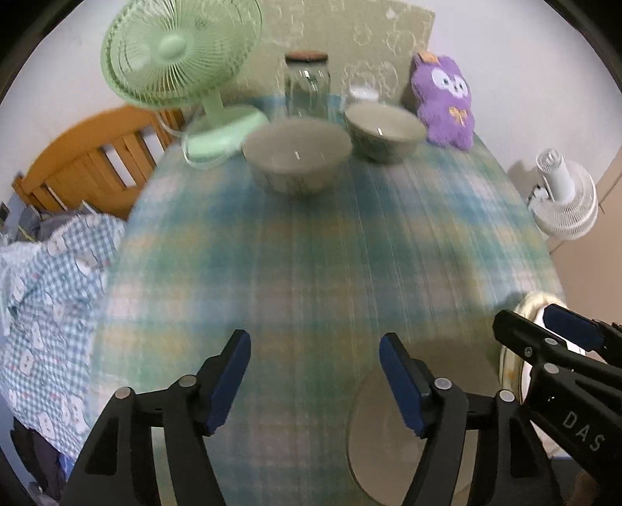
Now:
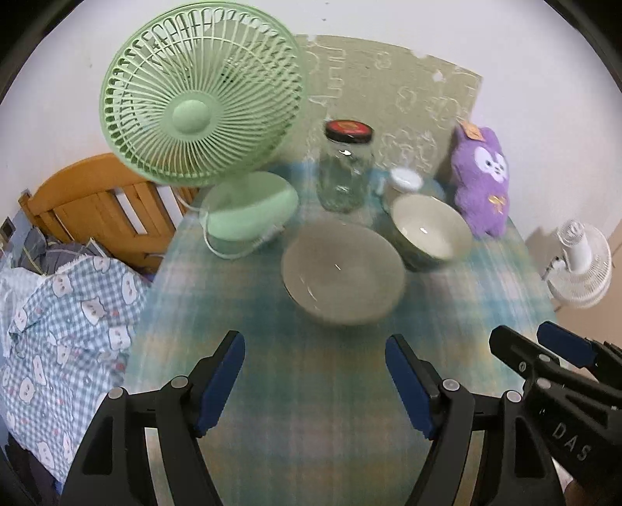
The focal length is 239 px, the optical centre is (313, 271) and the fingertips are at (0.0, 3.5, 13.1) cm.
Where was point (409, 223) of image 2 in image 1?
[364, 122]
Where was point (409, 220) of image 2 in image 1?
[364, 121]
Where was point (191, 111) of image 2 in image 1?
[172, 42]
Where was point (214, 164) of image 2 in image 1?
[190, 82]
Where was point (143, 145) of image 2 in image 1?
[134, 76]
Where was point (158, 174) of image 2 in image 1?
[146, 100]
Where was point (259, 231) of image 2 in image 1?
[232, 144]
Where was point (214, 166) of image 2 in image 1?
[190, 83]
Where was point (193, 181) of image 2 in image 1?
[175, 102]
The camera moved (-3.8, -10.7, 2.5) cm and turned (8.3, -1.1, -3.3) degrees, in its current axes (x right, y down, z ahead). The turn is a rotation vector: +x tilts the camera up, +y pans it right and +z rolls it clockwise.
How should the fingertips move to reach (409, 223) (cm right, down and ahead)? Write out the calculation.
Same point in image 1: (364, 122)
Lens distortion: too large to triangulate
Depth by eye: about 32.1 cm
Right of the camera: about 13.8 cm
Down from the camera: about -7.0 cm
Offset = (right, down, depth) - fingertips = (13.8, -7.0, 32.1) - (0.0, 3.5, 13.1) = (13.8, -10.5, 19.0) cm
Between the fingers? no
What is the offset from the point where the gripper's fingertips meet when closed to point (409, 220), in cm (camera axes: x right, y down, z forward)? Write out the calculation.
Same point in image 1: (364, 121)
Lens distortion: too large to triangulate
Depth by eye: about 32.0 cm
Right of the camera: about 13.8 cm
Down from the camera: about -7.3 cm
Offset = (right, down, depth) - fingertips = (13.8, -7.3, 32.0) - (0.0, 3.5, 13.1) = (13.8, -10.8, 18.9) cm
Between the fingers? no
